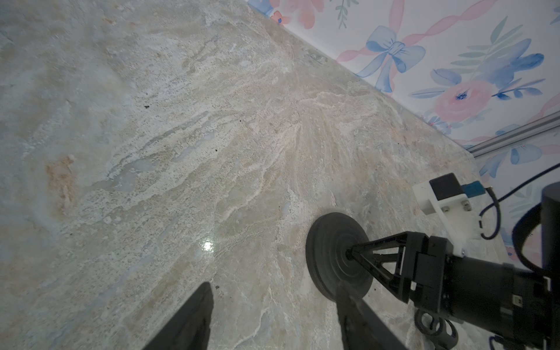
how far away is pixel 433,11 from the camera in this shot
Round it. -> approximately 39cm
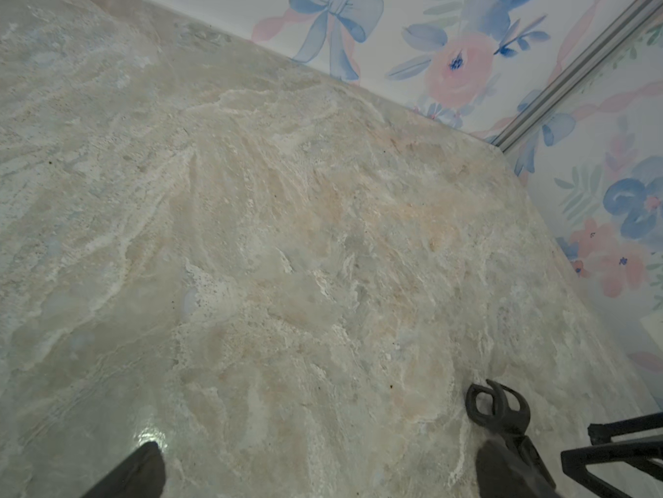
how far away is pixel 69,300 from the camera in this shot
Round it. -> approximately 19cm
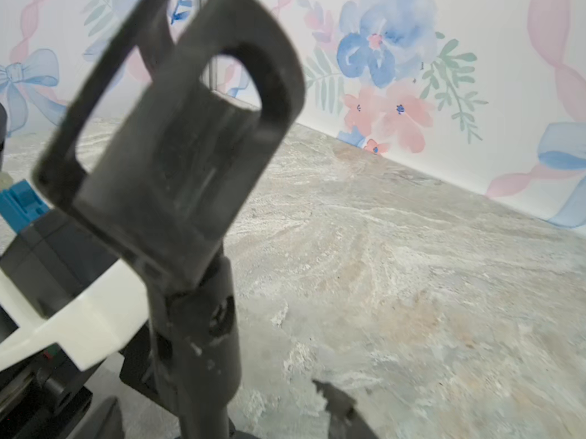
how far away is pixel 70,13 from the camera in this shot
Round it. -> approximately 57cm
